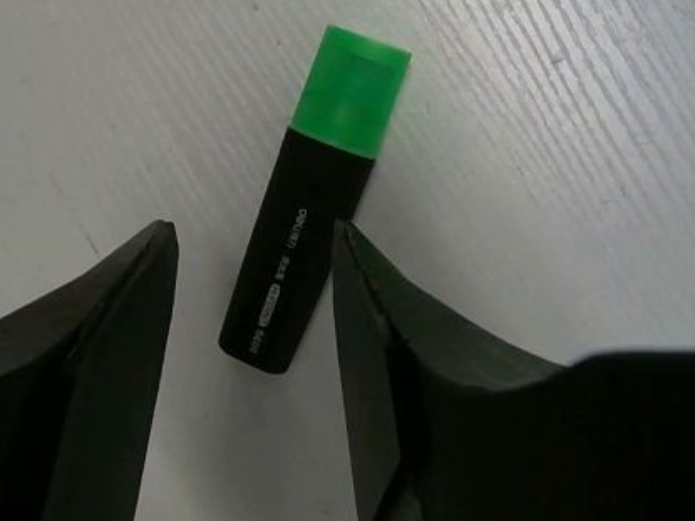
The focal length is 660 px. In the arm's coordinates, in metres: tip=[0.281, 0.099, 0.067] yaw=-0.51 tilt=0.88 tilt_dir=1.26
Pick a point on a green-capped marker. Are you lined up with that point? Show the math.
Green-capped marker: pixel (305, 240)
Where the gripper would land if lowered vertically: (293, 217)
Error right in the image ≈ 0.004 m
Error up in the image ≈ -0.007 m
Image right, in the arm's axes = (cos(yaw), sin(yaw)) = (cos(-0.51), sin(-0.51)) = (0.873, -0.488)
Image up, in the arm's axes = (-sin(yaw), cos(yaw)) = (0.488, 0.873)
Move = error right × image right + error up × image up = 0.004 × (0.873, -0.488) + (-0.007) × (0.488, 0.873) = (0.000, -0.008) m
Goal = tip + move = (0.281, 0.099) + (0.000, -0.008) = (0.281, 0.091) m
Length of the move = √(0.000² + (-0.008)²) = 0.008 m
Lined up (within 0.02 m)? 0.008 < 0.02, so yes
